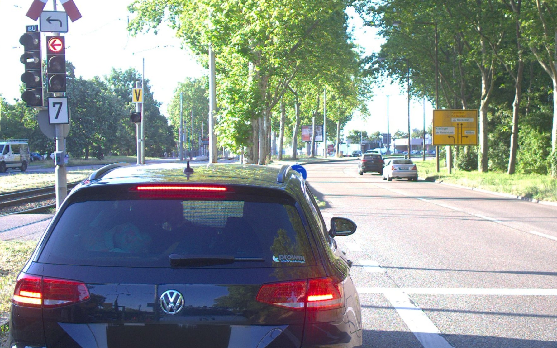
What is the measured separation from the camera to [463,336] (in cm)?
910

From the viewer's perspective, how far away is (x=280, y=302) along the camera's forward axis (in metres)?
4.78

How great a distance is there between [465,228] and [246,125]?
63.8 feet

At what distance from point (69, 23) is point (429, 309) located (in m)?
7.51

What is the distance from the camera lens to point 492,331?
9.32 meters

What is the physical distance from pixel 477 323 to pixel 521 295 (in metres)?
2.19

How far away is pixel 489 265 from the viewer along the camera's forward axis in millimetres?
14707

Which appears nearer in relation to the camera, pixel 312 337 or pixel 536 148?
pixel 312 337

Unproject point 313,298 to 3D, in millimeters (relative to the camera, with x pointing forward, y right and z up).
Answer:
(4891, 162, -566)

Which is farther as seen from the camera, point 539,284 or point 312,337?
point 539,284

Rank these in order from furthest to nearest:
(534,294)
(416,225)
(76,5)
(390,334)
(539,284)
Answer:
(416,225)
(76,5)
(539,284)
(534,294)
(390,334)

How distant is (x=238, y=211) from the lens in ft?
16.5

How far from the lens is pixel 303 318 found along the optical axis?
4.83m

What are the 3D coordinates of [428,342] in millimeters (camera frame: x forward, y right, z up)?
(8715, 1224, -1364)

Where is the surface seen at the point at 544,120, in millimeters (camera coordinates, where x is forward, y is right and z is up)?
(74916, 18656, 3708)

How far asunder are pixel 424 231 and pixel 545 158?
54974 millimetres

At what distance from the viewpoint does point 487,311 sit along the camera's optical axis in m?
10.5

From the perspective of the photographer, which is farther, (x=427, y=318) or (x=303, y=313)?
(x=427, y=318)

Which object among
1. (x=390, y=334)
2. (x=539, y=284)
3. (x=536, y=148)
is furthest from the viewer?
(x=536, y=148)

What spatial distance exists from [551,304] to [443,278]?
2.28 metres

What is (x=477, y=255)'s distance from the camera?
1617 cm

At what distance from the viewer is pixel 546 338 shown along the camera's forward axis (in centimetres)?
906

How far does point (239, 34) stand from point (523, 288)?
31146 mm
